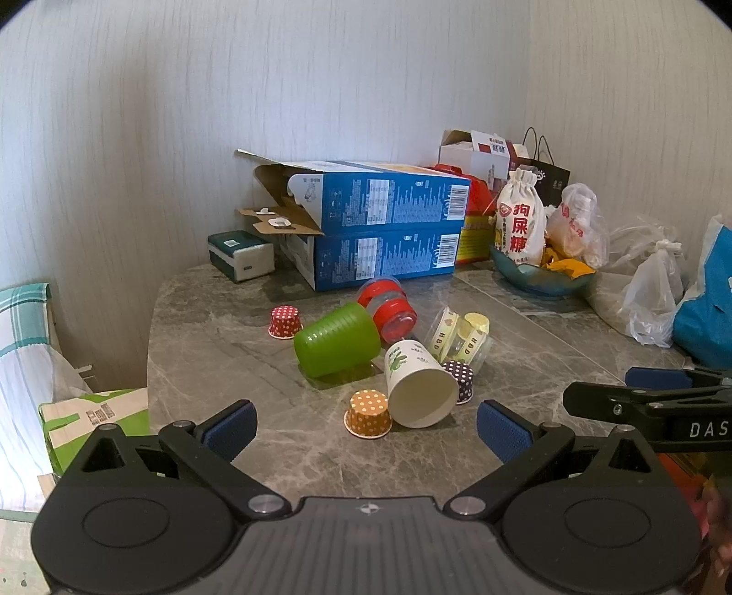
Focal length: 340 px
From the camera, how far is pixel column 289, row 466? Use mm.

approximately 284 mm

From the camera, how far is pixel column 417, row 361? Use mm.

approximately 323 mm

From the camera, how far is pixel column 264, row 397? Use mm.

approximately 359 mm

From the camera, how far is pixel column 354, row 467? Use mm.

approximately 289 mm

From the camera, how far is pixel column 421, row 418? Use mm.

approximately 328 mm

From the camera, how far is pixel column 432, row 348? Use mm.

approximately 397 mm

